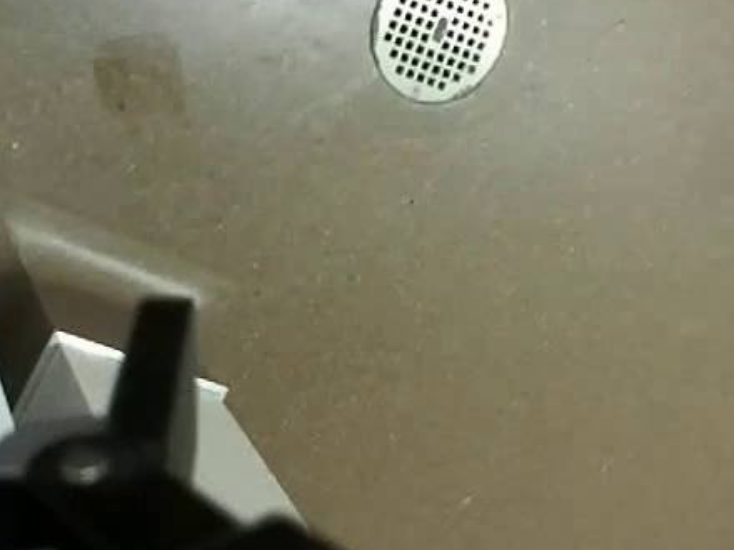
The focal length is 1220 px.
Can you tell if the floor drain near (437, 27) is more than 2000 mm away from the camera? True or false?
False.
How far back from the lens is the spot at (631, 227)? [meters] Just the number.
1.273
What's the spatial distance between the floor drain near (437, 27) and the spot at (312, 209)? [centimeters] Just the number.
19.9
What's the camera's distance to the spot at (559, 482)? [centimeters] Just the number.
135.8
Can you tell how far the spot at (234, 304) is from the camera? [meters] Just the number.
1.116
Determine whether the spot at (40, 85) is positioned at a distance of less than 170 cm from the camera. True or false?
True.
